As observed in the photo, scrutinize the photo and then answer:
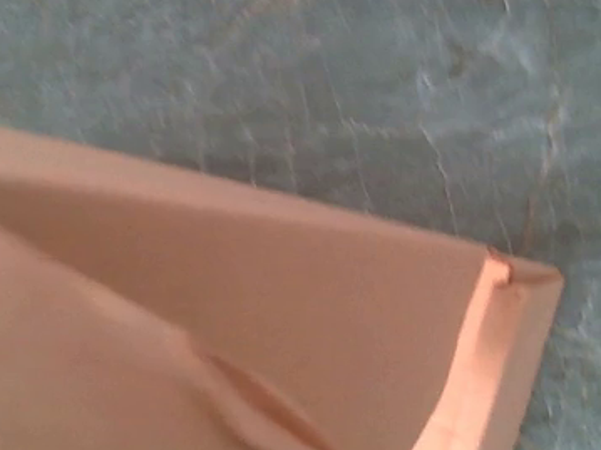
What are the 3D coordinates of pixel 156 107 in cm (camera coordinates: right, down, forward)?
(-5.0, -4.0, 22.7)

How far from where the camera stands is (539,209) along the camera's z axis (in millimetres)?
155

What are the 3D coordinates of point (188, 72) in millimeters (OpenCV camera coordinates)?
(-37, -50, 219)

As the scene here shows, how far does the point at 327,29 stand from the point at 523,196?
0.238ft

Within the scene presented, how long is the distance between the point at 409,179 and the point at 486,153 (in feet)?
0.068

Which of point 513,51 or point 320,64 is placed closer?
point 513,51

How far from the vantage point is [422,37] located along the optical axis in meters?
0.172

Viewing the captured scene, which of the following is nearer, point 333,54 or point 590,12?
point 590,12

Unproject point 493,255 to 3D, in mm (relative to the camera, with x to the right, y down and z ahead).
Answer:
(45, 7, 157)

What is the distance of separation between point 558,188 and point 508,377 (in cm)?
4.5

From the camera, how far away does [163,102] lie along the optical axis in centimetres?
22.5

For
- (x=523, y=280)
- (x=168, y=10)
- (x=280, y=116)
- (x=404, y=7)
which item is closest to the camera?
(x=523, y=280)

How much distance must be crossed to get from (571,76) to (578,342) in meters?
0.060

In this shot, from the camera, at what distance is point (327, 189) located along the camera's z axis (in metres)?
0.188

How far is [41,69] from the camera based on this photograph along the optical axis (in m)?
0.265

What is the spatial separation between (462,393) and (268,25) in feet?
0.393

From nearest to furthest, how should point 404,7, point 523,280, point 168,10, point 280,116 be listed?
point 523,280, point 404,7, point 280,116, point 168,10

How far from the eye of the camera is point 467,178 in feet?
0.541

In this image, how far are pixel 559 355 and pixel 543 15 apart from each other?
0.078 metres

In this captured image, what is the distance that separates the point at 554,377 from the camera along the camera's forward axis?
0.499 ft

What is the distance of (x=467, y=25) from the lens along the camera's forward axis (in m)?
0.166

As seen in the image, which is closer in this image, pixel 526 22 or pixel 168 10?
pixel 526 22

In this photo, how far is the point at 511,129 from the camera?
0.159 meters
